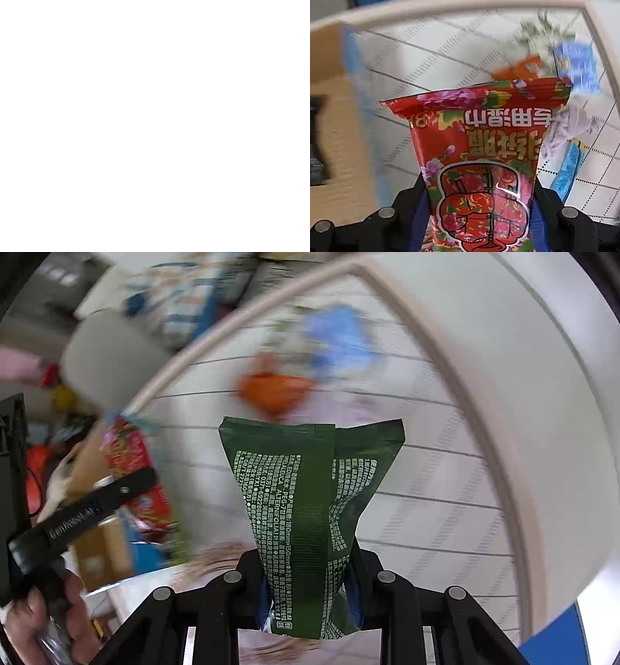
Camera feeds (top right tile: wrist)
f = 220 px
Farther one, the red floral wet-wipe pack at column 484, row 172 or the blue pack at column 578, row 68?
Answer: The blue pack
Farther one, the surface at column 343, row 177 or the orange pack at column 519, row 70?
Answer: The orange pack at column 519, row 70
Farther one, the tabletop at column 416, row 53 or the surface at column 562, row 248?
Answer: The tabletop at column 416, row 53
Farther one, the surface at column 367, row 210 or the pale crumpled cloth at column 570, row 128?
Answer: The pale crumpled cloth at column 570, row 128
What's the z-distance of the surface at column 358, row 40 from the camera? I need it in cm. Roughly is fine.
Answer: Approx. 29 centimeters
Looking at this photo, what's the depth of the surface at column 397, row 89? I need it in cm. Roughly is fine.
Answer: Approx. 29 centimeters
